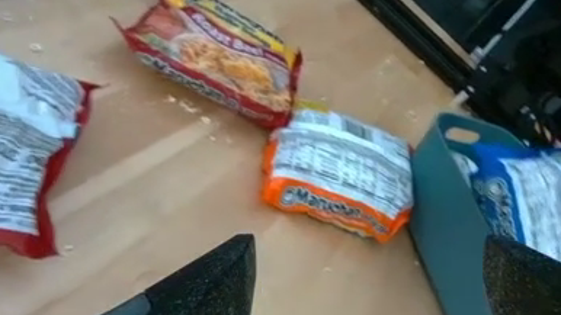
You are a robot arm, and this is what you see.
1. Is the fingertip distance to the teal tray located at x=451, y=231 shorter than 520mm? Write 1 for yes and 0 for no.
1
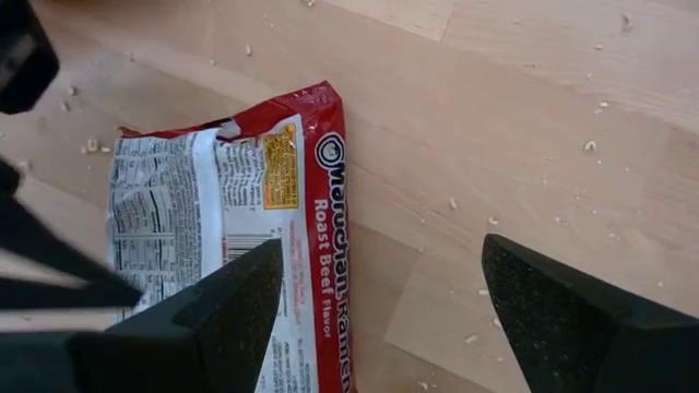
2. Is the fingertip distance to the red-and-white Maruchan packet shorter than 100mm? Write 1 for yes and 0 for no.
1
